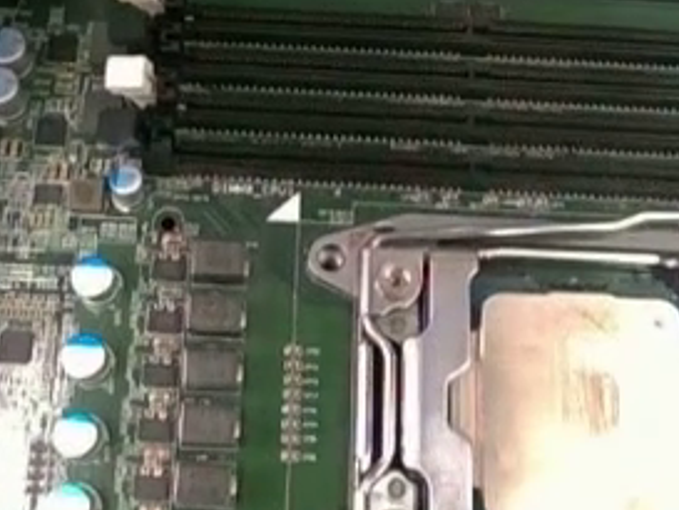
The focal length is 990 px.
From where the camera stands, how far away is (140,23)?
0.185 m

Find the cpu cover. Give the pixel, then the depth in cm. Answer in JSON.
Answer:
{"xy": [411, 411], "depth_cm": 18.1}

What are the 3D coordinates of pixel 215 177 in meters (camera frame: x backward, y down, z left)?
(-0.196, -0.016, 0.025)

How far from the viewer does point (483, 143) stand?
7.93 inches

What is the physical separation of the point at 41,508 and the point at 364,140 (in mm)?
93

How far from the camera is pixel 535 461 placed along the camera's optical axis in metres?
0.179

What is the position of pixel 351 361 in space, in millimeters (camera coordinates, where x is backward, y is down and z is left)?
(-188, 20, -2)

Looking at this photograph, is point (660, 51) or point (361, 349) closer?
point (361, 349)

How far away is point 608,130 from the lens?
0.667 ft

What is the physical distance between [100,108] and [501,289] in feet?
0.287

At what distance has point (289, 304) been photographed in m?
0.190

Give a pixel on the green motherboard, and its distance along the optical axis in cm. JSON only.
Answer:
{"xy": [252, 349], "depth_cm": 18.7}

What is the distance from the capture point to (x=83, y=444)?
0.172 metres

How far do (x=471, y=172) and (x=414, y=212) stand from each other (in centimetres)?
1.4

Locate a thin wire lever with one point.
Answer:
(550,230)

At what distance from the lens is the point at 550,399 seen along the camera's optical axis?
0.182m

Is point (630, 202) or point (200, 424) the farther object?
point (630, 202)

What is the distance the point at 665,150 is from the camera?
204 millimetres

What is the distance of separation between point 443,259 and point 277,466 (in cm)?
4.9
